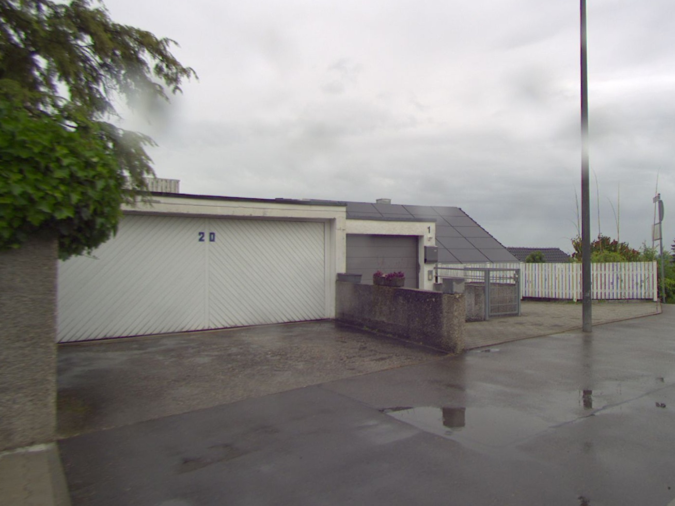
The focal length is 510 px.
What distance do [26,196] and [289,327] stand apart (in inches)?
263

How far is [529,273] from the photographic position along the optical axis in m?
15.1

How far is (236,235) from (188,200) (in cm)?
115

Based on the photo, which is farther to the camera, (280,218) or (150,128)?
(280,218)

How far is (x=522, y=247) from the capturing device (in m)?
35.6

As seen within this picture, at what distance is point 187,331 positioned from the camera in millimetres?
9308

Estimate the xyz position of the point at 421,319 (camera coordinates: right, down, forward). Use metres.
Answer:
(1.34, 1.01, 8.03)

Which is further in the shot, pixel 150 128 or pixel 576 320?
pixel 576 320

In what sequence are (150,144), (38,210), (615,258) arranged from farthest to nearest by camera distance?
1. (615,258)
2. (150,144)
3. (38,210)

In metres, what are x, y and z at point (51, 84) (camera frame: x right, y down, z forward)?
(-2.51, -1.44, 4.73)

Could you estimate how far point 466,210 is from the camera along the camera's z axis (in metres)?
25.9

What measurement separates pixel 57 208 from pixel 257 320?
6.37 m

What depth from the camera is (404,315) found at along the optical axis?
8494 mm

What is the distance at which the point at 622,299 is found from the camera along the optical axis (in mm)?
13659

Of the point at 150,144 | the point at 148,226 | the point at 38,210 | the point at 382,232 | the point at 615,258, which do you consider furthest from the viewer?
the point at 615,258

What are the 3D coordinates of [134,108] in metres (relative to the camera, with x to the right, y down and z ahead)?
(-2.13, -1.47, 5.57)

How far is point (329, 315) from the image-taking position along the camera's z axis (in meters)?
11.0

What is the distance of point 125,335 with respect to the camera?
8.85 meters

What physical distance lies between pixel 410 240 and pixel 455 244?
9.25 metres

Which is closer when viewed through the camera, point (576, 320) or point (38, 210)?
point (38, 210)

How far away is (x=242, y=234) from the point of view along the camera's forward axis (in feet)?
32.7

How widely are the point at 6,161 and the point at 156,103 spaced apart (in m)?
2.45

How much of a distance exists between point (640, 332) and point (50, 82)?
870 cm
